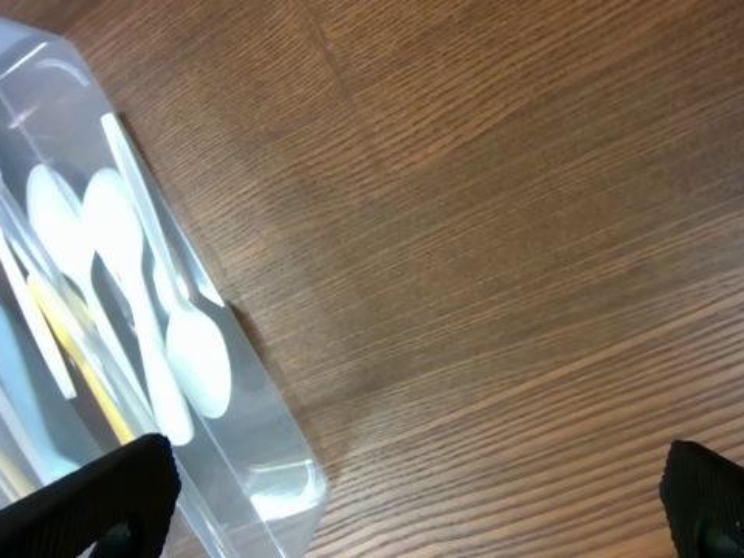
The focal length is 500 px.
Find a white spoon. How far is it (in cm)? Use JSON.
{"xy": [110, 223], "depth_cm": 27.3}
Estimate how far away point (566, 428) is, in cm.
25.8
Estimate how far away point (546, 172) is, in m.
0.231
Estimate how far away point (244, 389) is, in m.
0.284
